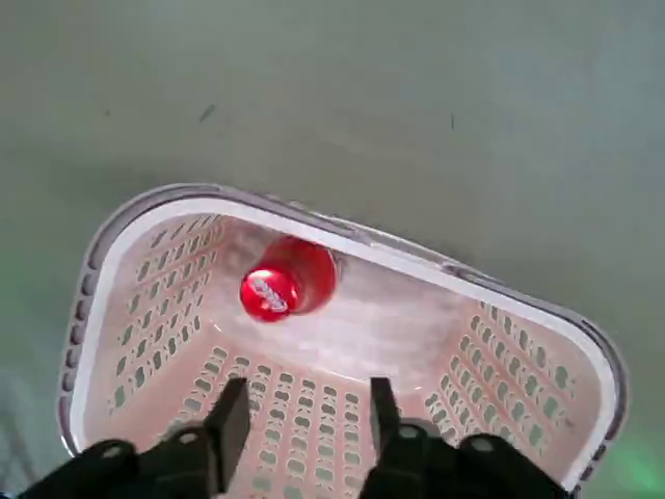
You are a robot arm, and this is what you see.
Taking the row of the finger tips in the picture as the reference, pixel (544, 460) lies below it.
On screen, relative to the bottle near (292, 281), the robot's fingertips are lower.
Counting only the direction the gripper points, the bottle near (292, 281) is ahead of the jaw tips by 9.4 cm.
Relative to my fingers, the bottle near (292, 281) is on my left.
